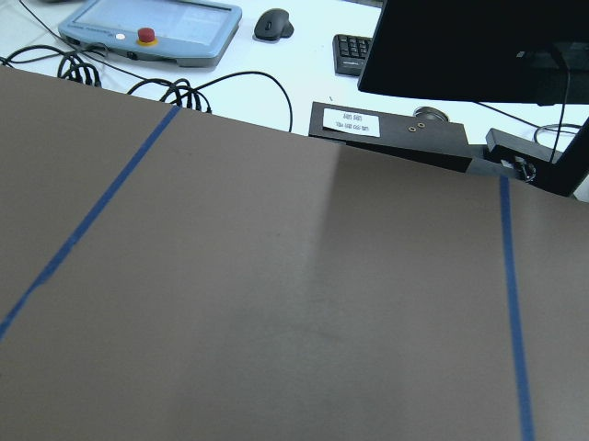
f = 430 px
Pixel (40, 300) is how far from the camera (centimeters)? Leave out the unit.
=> 34.3
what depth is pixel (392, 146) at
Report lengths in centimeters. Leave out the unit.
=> 58.1
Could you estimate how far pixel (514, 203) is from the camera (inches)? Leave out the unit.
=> 18.9
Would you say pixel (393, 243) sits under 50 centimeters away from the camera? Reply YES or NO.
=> YES
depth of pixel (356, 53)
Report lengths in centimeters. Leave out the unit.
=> 84.3
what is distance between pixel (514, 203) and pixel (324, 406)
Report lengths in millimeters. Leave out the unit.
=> 321
